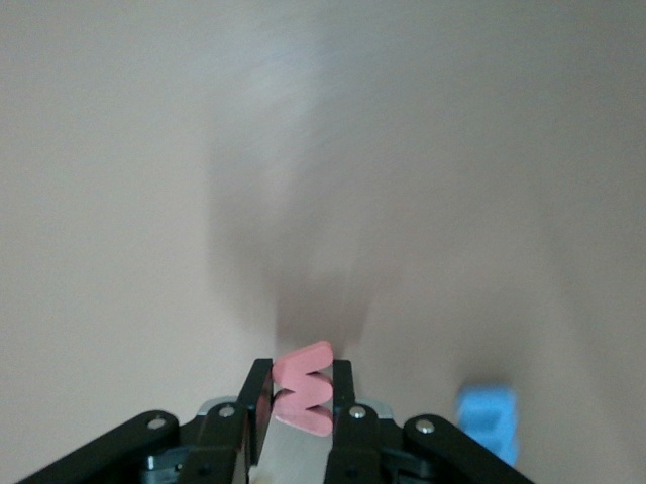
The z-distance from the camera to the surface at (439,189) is 18 centimetres.
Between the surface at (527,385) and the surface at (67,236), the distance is 23 centimetres.
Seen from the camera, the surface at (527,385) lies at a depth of 18 centimetres.
